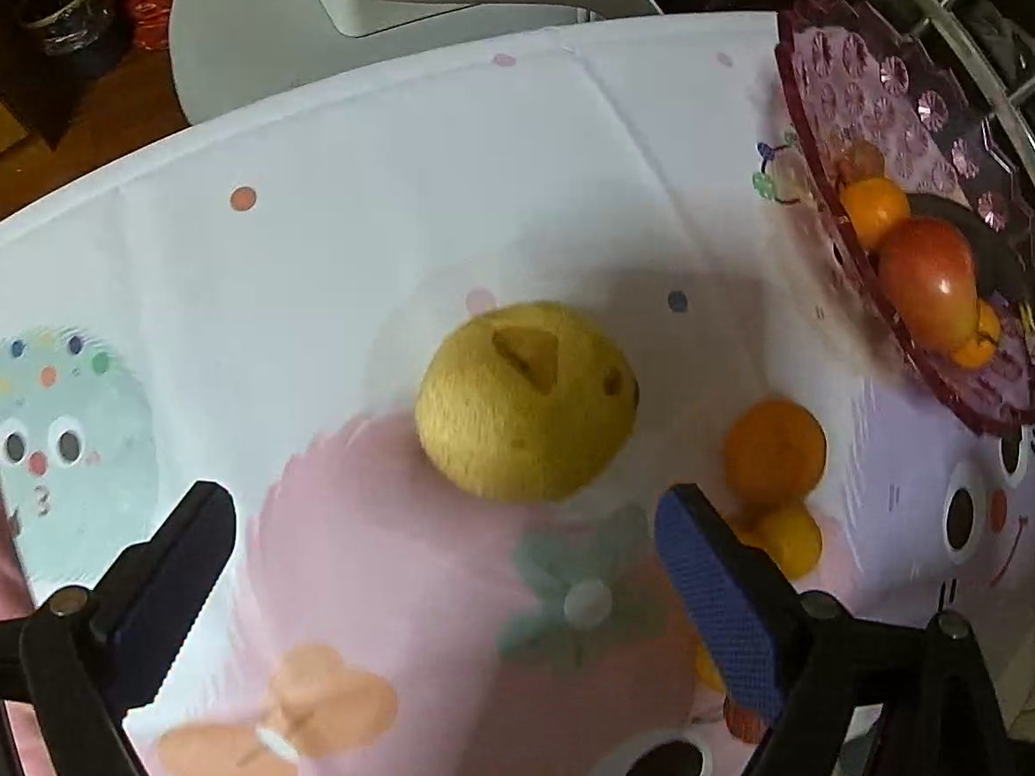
**If the photo is flipped horizontally, on which side of the big yellow pear seen at (525, 400) would the small yellow fruit seen at (791, 536) appear: right or left?
A: right
B: left**
B: left

**Pushed sideways the short way to the frame's border, which border does the small yellow fruit seen at (791, 536) hit, left or right?
A: left
B: right**
B: right

